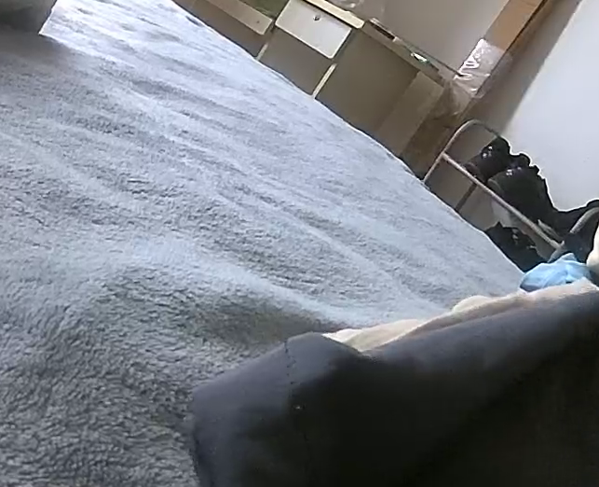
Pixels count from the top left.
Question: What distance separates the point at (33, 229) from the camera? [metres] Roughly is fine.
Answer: The range from the camera to the point at (33, 229) is 0.18 metres.

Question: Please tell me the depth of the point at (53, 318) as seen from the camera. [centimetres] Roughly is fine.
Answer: The distance between the lens and the point at (53, 318) is 15 centimetres.

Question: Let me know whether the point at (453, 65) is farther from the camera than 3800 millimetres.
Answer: No.

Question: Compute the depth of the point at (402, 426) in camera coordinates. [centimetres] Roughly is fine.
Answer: The depth of the point at (402, 426) is 12 centimetres.

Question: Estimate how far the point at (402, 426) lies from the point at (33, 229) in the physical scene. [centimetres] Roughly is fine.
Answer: Straight-line distance, the point at (33, 229) to the point at (402, 426): 12 centimetres.

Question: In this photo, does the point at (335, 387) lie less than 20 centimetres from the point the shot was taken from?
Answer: Yes.

